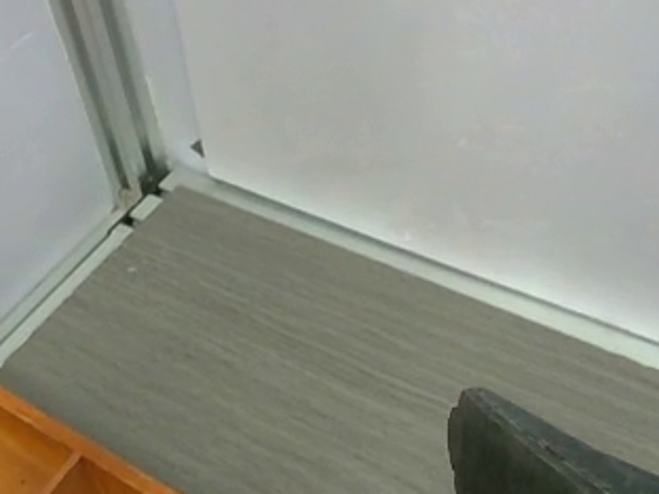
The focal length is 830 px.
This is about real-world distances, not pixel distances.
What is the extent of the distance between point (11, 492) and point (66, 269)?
0.18 meters

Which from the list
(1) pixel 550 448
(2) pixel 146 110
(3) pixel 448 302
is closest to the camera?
(1) pixel 550 448

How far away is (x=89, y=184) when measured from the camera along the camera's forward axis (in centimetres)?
52.2

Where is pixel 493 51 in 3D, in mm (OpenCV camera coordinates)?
(67, -81, 363)

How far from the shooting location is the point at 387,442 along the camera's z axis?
0.37m

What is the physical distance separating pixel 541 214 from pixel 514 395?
0.09 m

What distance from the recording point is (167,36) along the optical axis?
464 mm

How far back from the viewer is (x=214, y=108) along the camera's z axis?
0.48m

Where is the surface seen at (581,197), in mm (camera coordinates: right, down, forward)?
(111, -21, 388)

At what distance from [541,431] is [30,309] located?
1.393 feet

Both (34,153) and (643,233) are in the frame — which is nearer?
(643,233)

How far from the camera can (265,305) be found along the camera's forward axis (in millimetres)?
434

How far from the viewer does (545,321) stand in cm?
42.7

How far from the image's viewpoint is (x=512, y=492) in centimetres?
12.2

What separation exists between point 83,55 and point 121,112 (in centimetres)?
4.4

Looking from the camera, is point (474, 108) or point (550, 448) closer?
point (550, 448)

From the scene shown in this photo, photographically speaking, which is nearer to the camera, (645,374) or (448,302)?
(645,374)

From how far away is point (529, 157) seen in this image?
38.9 centimetres

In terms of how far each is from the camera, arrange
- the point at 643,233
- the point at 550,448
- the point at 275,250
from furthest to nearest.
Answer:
the point at 275,250 → the point at 643,233 → the point at 550,448

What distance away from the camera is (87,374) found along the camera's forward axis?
1.339 feet

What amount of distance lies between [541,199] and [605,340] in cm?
7.6

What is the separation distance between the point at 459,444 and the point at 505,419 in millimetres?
22

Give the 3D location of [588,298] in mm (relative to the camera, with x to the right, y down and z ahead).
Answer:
(127, 26, 428)
